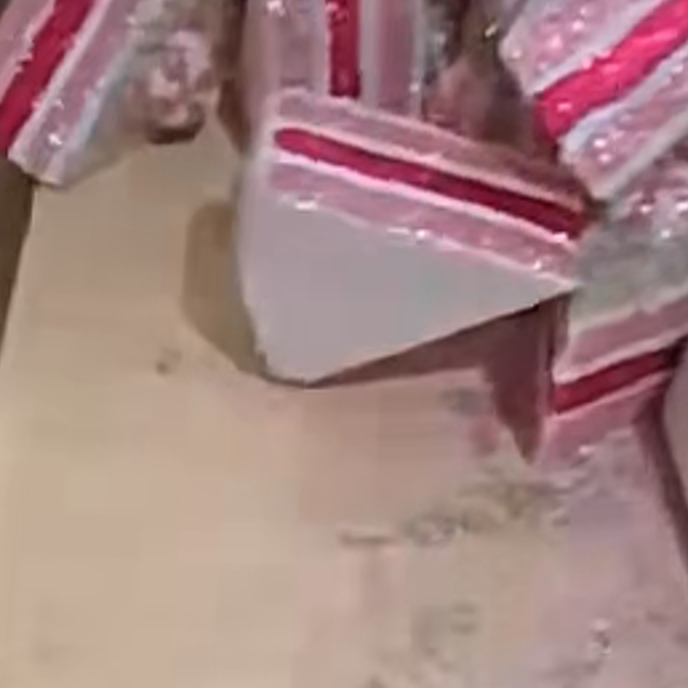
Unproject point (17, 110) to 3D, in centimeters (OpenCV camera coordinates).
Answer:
(-10.1, -7.2, 50.6)

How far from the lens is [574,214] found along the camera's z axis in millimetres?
419

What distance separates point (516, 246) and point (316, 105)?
0.212ft

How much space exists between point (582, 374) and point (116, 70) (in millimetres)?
185

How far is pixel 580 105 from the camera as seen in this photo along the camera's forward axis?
40.7 centimetres

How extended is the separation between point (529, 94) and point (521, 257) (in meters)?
0.041

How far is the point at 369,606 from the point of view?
1.253 feet

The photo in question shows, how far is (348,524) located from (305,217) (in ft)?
0.253

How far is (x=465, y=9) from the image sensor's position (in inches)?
19.34

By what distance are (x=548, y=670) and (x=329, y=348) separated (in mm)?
120

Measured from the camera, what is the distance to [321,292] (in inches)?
17.07

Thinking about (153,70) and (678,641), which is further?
(153,70)

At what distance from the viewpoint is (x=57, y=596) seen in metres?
0.363

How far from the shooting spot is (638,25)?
412mm

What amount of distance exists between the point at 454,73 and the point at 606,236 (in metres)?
0.089

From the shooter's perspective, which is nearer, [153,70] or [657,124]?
[657,124]

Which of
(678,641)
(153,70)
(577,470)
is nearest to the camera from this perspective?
(678,641)

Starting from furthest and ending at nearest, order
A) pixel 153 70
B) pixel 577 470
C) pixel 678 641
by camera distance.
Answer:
pixel 153 70, pixel 577 470, pixel 678 641

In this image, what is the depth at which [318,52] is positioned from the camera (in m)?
0.492

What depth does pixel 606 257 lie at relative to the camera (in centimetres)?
40.3

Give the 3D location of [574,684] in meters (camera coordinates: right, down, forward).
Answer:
(0.053, 0.078, 0.369)

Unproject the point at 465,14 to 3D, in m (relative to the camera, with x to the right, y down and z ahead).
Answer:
(0.036, -0.098, 0.488)
